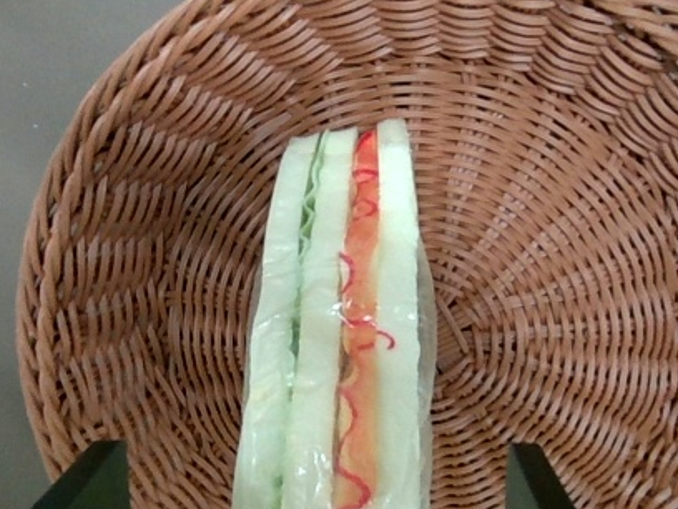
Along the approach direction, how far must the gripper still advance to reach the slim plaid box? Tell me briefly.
I'd need a view that shows the slim plaid box, and this one doesn't.
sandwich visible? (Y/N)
Y.
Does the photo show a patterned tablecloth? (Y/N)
N.
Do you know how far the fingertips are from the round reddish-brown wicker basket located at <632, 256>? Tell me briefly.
Around 6 in to the round reddish-brown wicker basket located at <632, 256>.
